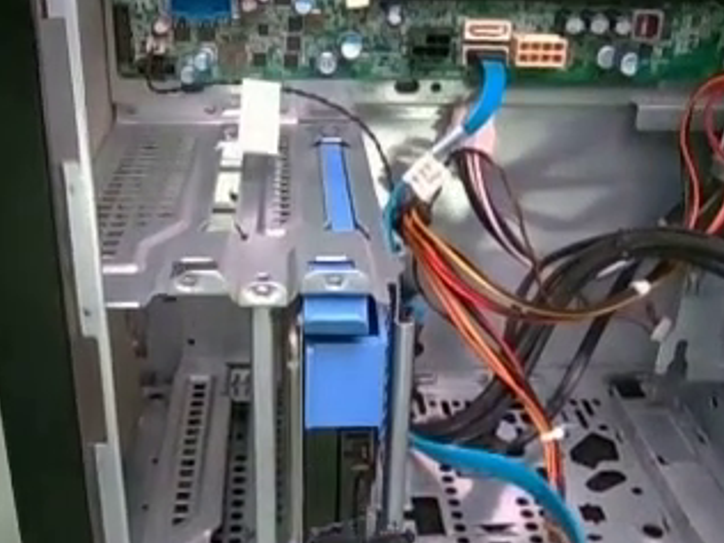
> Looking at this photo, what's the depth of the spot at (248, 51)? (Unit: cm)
Approximately 33.6 cm.
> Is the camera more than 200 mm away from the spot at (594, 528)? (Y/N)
Y.
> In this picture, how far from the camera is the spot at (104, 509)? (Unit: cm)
Approximately 24.0 cm.
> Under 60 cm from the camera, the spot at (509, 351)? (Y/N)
Y.
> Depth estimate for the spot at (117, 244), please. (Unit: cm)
Approximately 25.1 cm.
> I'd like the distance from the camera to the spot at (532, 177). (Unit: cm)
Approximately 38.2 cm.
